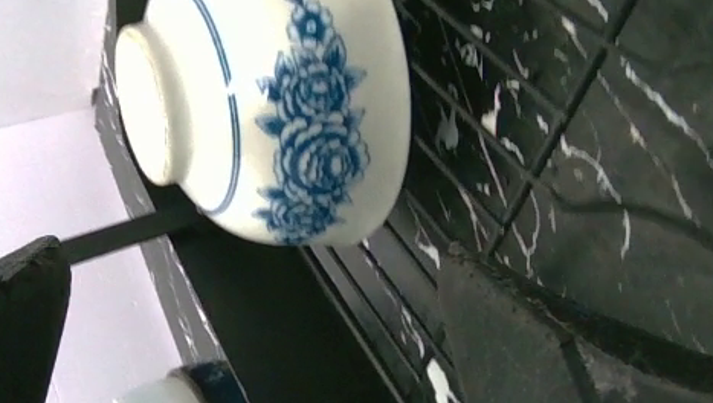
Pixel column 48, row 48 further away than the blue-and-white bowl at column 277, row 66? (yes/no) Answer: yes
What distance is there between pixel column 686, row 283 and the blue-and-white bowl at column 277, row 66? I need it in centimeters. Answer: approx. 10.6 centimeters
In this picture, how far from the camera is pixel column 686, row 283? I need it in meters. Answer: approx. 0.160 meters
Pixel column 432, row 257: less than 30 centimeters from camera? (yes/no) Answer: yes
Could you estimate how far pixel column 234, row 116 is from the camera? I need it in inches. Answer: approx. 6.5 inches
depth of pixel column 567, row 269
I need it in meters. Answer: approx. 0.187 meters
